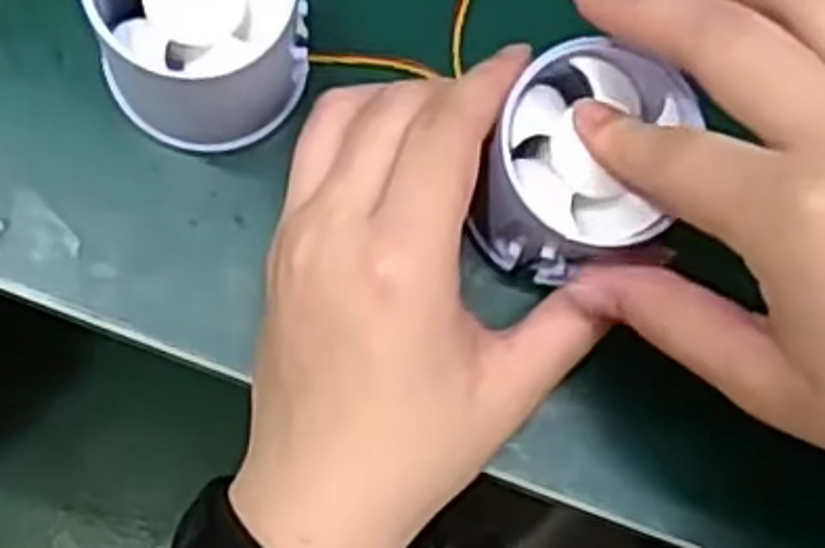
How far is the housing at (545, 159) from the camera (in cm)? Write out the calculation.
Opposite edges: (629, 47), (542, 284)
True size ≈ 6.6 cm
Size in the image = √((629 − 542)² + (284 − 47)²) = 252 px
Focal length ≈ 1200 px
Depth = focal length × true size / size in the image = 1200 × 6.6 / 252 = 31.4 cm
